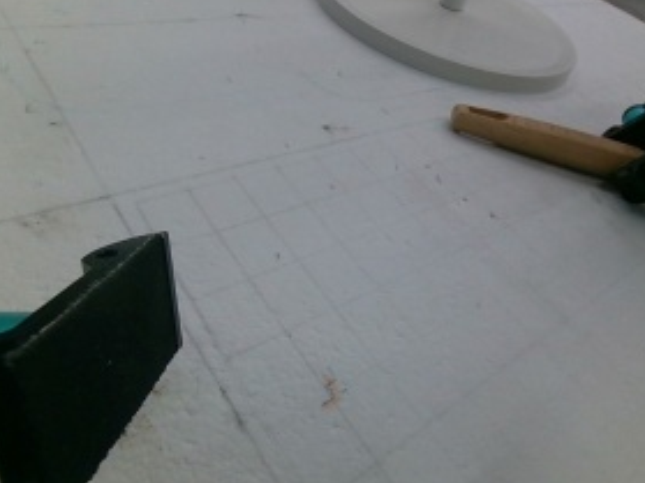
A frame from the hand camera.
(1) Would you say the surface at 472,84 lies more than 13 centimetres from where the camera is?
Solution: yes
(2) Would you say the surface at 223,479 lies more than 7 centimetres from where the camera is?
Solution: yes
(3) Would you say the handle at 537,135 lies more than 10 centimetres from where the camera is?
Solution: yes
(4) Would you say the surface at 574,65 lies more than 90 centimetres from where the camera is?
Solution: no
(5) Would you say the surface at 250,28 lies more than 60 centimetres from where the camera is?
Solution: no
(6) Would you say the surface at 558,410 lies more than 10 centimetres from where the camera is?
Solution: yes
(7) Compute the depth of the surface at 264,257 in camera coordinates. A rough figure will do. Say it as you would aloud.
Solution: eighteen centimetres
